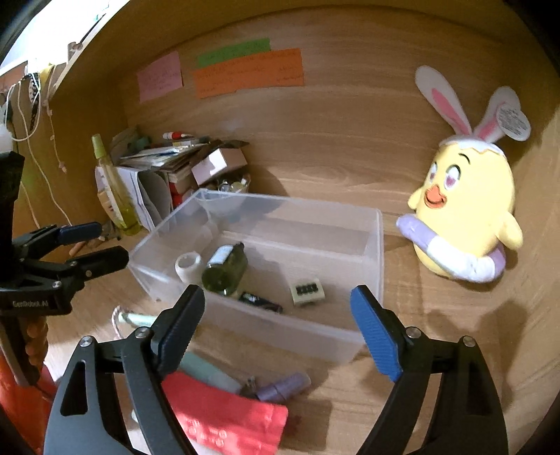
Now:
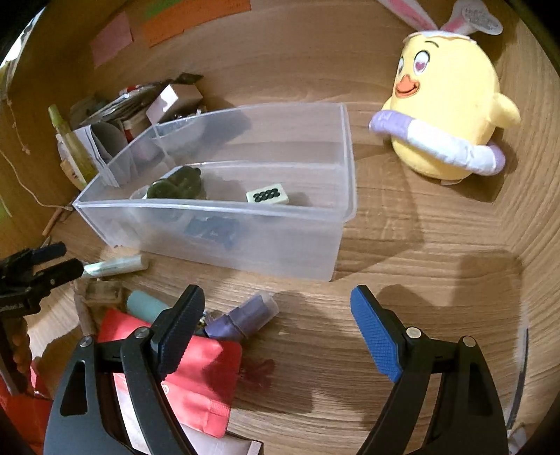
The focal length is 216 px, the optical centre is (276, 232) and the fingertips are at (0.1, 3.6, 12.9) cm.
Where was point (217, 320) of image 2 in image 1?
[265, 387]
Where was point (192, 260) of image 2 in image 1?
[238, 333]
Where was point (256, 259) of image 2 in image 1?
[294, 343]
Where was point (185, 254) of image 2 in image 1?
[231, 326]
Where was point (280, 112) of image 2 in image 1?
[324, 208]
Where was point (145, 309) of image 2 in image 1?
[198, 369]
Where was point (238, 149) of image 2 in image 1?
[279, 225]
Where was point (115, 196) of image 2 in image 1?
[162, 256]
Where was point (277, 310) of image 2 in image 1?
[309, 383]
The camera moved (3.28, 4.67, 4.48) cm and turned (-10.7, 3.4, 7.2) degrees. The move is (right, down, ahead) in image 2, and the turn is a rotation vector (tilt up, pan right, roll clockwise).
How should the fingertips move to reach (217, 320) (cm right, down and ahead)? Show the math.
Same point in image 1: (265, 387)
Lens distortion: too large to triangulate
Depth by eye ≈ 12.1 cm
Right of the camera ≈ -3.6 cm
Down from the camera ≈ 5.4 cm
Offset = (right, down, depth) − fingertips = (-3.6, 5.4, 12.1) − (0.1, 3.6, 12.9) = (-3.7, 1.8, -0.8) cm
If I closed now, would that point be between the fingertips? maybe
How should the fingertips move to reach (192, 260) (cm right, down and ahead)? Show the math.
Same point in image 1: (238, 333)
Lens distortion: small
With the camera's turn undone = (238, 333) rotated by (10.7, -3.4, -7.2) degrees = (238, 293)
Parallax in x = 238 − 192 = 46 px
Pixels from centre = 238 − 276 = -38 px
Depth = (focal length × move right − pixels from centre × move ahead) / parallax = (216 × 3.28 − (-38) × 4.48) / 46 = (708.48 − (-170.24)) / 46 = 878.72 / 46 = 19.1 cm
Right of the camera ≈ -7.9 cm
Down from the camera ≈ 2.7 cm
Offset = (right, down, depth) − fingertips = (-7.9, 2.7, 19.1) − (0.1, 3.6, 12.9) = (-8.0, -0.9, 6.2) cm
If I closed now, would that point be between the fingertips? no
